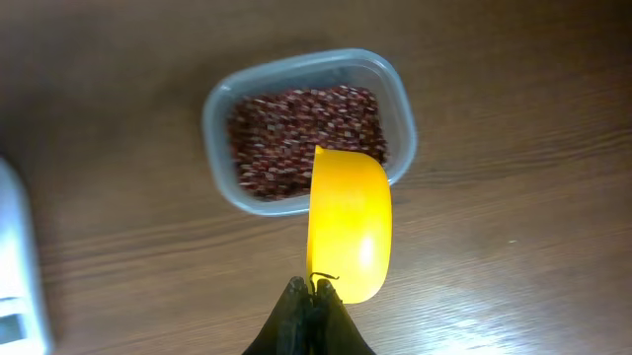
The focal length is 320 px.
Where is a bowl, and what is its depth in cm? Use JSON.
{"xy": [350, 67], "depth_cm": 27.1}
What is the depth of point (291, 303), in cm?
7.5
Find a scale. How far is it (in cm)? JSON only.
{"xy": [25, 333], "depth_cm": 27.9}
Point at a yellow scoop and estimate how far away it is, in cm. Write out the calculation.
Location: (350, 200)
Edge pixels: (309, 224), (391, 228)
Size in the image = sqrt((391 - 309)^2 + (228 - 224)^2) = 82 px
Actual size ≈ 2.7 cm
Distance from the camera = focal length * actual size / size in the image = 320 * 2.7 / 82 = 10.5 cm
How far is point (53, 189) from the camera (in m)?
0.312
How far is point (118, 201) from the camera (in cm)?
31.3
